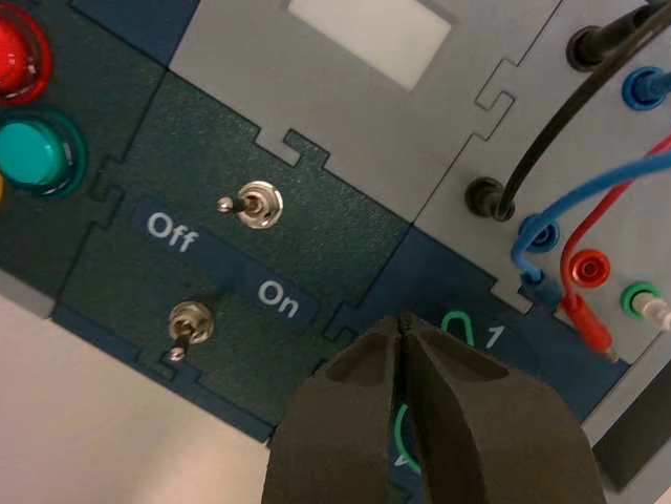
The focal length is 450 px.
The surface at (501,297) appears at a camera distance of 0.158 metres.
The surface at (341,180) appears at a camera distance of 0.157 metres.
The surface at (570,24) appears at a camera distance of 0.135 metres.
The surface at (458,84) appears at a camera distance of 0.144 metres.
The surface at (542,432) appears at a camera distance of 0.069 metres.
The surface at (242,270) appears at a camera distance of 0.168 metres.
